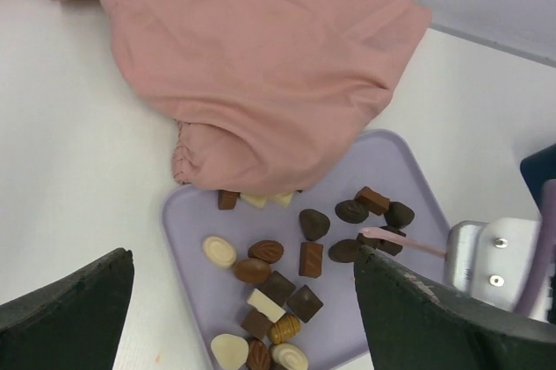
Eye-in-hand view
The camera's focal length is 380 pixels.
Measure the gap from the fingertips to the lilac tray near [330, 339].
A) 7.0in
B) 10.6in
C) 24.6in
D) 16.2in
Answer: B)
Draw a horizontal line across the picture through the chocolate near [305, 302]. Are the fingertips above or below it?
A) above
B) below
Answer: A)
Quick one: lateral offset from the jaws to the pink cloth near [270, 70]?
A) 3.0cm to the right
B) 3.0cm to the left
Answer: A)
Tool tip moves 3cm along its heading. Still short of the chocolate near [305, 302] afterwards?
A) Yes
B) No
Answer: A)
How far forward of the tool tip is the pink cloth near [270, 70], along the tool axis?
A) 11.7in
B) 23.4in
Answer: A)
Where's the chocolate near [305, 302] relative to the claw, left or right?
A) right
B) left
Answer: A)
